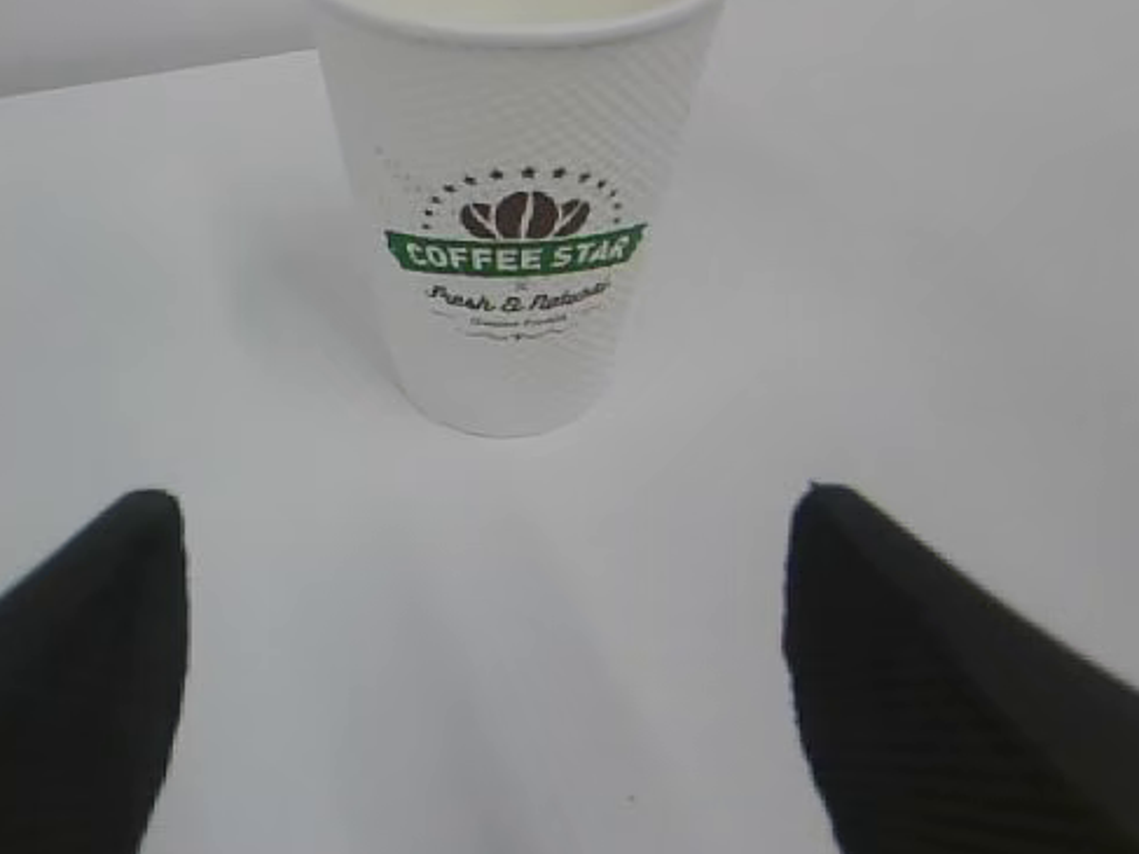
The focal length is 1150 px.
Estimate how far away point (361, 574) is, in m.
0.26
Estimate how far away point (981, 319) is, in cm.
32.8
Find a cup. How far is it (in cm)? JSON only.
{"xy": [520, 134], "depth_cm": 22.3}
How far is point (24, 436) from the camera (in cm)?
29.4
